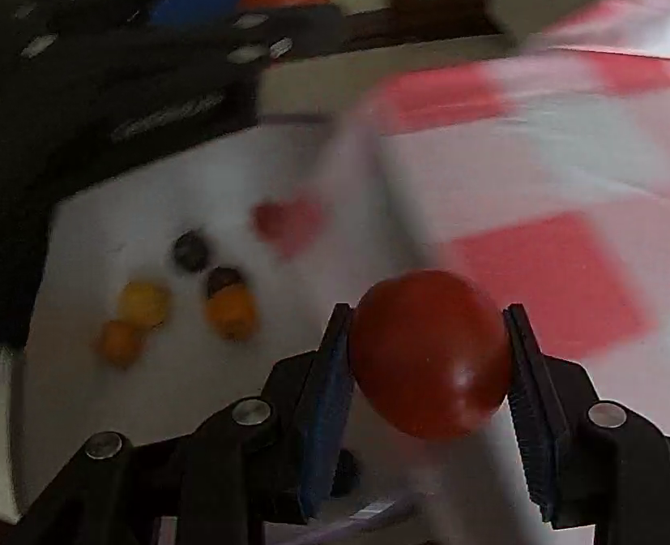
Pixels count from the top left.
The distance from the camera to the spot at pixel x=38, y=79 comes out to 8.9 centimetres.
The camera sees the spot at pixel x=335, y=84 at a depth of 134.6 centimetres.
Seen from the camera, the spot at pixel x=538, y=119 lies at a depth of 19.9 centimetres.
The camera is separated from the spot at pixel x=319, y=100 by 131.5 centimetres.
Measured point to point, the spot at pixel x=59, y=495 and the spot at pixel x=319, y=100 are 134.8 centimetres apart.
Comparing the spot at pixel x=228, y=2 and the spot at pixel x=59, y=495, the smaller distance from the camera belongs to the spot at pixel x=59, y=495.
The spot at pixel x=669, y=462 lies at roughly 5.8 centimetres from the camera.
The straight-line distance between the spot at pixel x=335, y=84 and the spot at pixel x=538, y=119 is 124.0 centimetres.
